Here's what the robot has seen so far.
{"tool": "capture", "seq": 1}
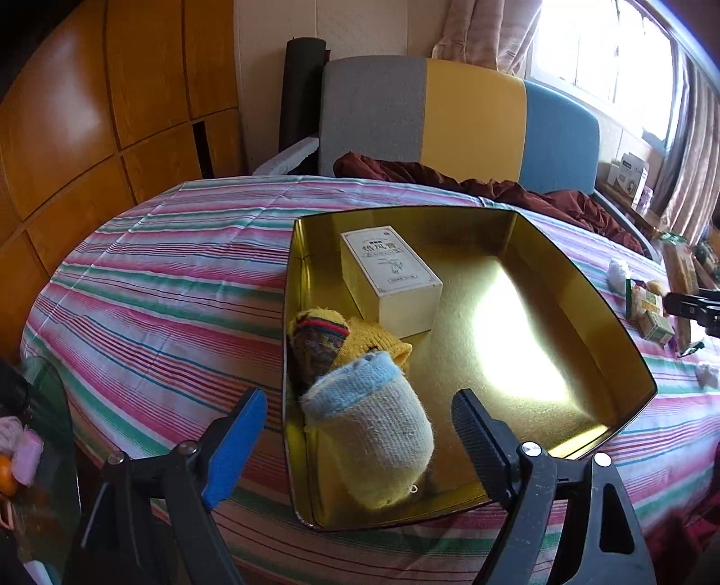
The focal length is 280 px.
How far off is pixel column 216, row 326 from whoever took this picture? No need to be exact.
238 mm
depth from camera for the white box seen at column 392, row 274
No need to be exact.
202 mm
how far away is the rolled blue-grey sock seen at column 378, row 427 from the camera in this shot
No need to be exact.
122 mm
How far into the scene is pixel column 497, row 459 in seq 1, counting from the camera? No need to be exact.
70 mm
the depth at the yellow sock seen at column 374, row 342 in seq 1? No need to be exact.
179 mm
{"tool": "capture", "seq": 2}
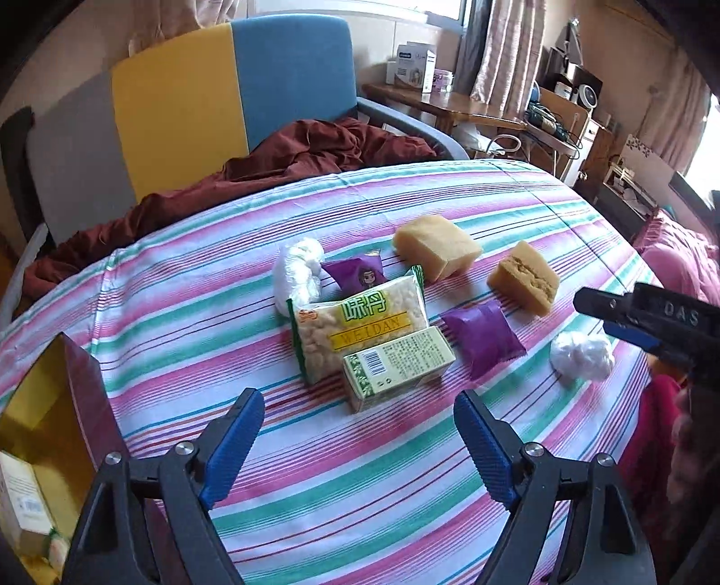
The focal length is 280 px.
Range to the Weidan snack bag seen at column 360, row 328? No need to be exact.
186 mm
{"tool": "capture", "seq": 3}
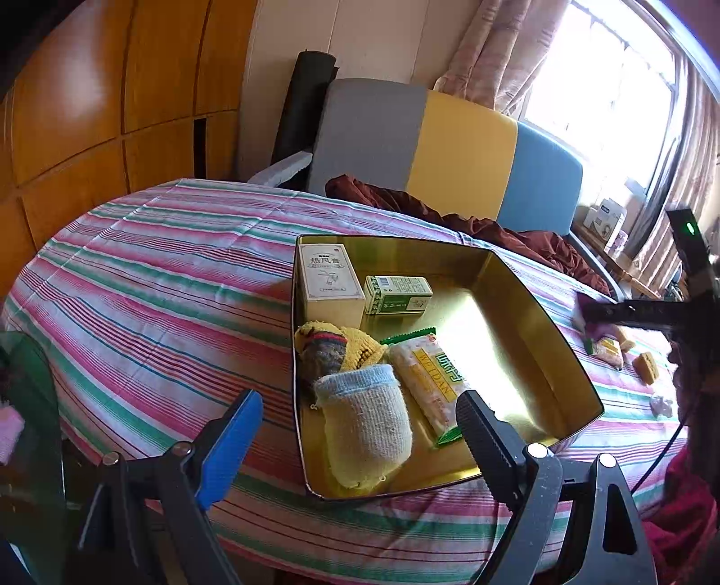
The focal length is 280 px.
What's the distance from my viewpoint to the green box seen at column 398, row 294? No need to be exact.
289 mm
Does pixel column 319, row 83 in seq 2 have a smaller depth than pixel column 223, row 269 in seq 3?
No
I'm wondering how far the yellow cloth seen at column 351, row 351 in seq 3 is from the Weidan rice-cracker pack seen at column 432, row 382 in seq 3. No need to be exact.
71 mm
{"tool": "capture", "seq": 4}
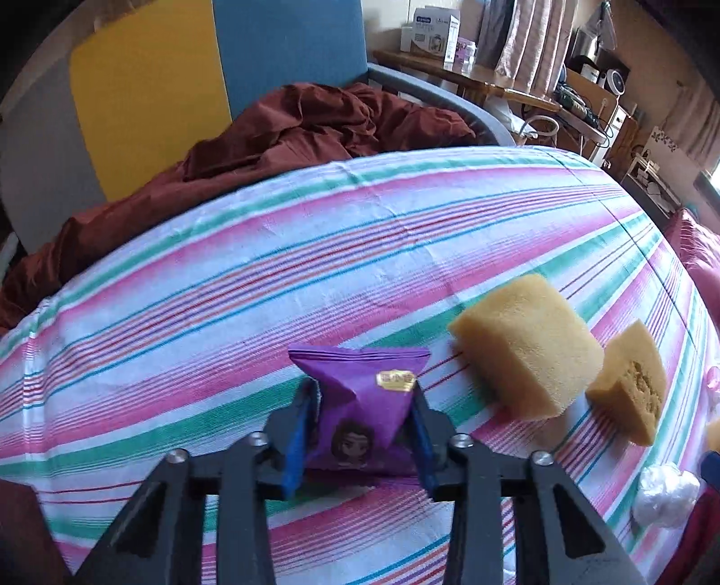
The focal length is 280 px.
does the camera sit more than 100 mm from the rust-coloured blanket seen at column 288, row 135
Yes
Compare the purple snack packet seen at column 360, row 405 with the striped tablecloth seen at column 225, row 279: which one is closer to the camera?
The purple snack packet
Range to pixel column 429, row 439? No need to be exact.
79 mm
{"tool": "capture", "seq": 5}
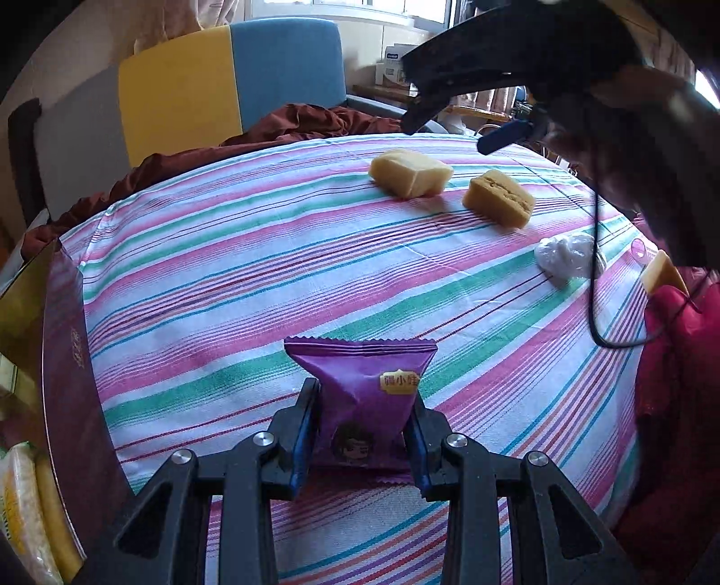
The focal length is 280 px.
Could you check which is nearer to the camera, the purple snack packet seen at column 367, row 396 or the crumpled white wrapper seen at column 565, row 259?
The purple snack packet
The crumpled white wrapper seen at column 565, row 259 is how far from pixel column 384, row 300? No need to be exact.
163 mm
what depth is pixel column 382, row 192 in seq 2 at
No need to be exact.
345 mm
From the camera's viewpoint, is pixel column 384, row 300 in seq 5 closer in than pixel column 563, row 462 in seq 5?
No
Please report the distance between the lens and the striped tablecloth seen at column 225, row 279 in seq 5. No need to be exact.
172 mm
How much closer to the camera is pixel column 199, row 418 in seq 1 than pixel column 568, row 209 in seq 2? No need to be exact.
229 mm
